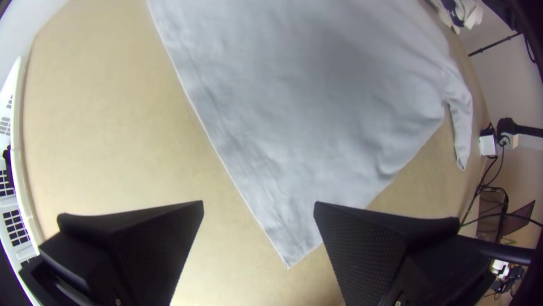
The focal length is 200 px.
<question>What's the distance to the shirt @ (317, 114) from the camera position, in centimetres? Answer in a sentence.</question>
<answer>Along the camera's viewing axis, the shirt @ (317, 114) is 18.1 centimeters out.</answer>
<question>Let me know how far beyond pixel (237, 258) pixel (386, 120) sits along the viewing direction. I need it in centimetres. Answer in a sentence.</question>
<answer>Taking pixel (237, 258) as the reference, pixel (386, 120) is farther away by 3.0 centimeters.</answer>
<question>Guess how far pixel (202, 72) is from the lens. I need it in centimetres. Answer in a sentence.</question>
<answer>From the lens, pixel (202, 72) is about 16.8 centimeters away.</answer>
